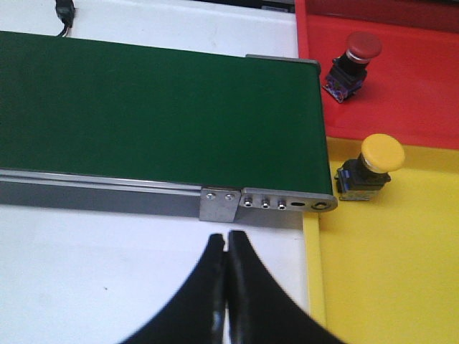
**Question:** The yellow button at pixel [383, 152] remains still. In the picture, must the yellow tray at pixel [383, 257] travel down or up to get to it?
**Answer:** up

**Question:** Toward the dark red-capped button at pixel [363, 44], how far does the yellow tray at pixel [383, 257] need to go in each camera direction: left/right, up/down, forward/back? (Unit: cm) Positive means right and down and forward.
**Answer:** (-0.4, -21.4, 3.7)

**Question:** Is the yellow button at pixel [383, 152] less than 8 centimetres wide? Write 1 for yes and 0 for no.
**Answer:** 1

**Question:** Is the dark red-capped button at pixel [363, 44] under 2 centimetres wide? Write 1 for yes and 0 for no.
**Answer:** 0

